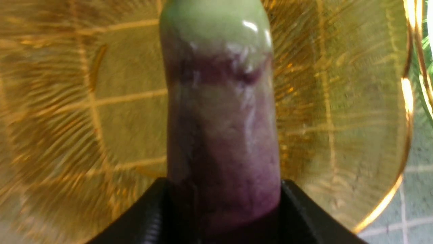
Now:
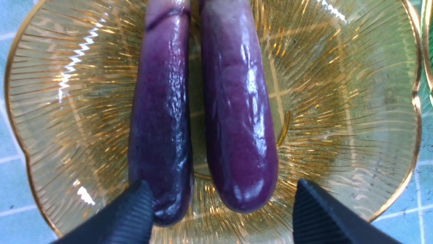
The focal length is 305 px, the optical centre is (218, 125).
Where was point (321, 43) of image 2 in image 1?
[301, 20]
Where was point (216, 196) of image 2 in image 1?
hidden
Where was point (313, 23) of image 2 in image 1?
out of view
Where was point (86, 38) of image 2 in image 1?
out of view
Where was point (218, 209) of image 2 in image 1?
hidden
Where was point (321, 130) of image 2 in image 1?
[298, 124]
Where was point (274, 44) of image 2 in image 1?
hidden
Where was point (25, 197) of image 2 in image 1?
out of view
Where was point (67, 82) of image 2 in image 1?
out of view
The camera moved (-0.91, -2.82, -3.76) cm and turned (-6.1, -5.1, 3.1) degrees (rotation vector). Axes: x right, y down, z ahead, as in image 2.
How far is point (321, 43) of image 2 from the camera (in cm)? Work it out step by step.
In image 1: (301, 20)
Lens distortion: small
Without the rotation = (301, 20) rotated by (6.1, 5.1, -3.1) degrees = (328, -27)
Parallax in y = -27 - 43 = -70 px
Pixels from centre = -27 - 125 = -152 px
Depth = (focal length * move down - pixels from centre * move ahead) / parallax = (305 * (-2.82) - (-152) * (-3.76)) / (-70) = (-860.1 - 571.52) / (-70) = -1431.62 / (-70) = 20.5 cm
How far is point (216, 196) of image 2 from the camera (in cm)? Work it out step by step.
In image 1: hidden, so can't triangulate
Depth: about 23.5 cm
